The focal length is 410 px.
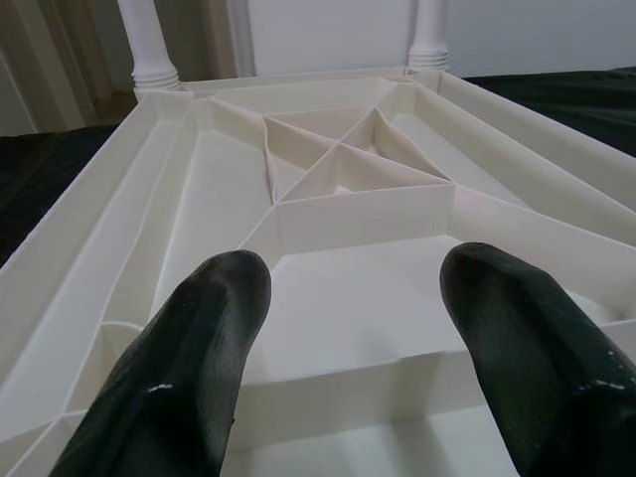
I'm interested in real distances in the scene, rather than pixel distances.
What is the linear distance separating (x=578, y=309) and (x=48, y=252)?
19.3 cm

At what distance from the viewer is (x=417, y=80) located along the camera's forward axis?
1.447ft

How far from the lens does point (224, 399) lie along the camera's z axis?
0.07m

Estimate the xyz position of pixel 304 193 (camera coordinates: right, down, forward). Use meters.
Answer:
(-0.010, -0.025, 0.235)

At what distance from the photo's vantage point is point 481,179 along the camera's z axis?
28.1cm

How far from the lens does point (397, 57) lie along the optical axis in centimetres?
46.7

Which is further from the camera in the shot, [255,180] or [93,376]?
[255,180]

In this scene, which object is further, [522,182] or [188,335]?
[522,182]

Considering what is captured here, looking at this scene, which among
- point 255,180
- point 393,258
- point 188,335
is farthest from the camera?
point 255,180

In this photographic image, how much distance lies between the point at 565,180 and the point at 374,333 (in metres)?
0.15

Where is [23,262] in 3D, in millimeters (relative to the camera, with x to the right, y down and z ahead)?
(-117, 10, 158)

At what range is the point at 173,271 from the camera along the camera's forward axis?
200mm

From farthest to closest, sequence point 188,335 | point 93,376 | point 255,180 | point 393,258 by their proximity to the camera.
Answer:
point 255,180 > point 393,258 > point 93,376 > point 188,335

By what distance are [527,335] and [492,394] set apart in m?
0.02

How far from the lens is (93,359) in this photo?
0.417 ft

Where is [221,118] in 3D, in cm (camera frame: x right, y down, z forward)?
(-9.1, -10.7, 36.6)

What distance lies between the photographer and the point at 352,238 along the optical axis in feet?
0.71

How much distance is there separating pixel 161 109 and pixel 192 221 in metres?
0.20

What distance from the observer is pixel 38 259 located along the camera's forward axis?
166mm

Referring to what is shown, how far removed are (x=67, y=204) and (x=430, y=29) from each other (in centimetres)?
40.5

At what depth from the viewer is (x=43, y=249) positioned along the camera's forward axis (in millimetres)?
171

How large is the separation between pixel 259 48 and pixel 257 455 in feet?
1.35
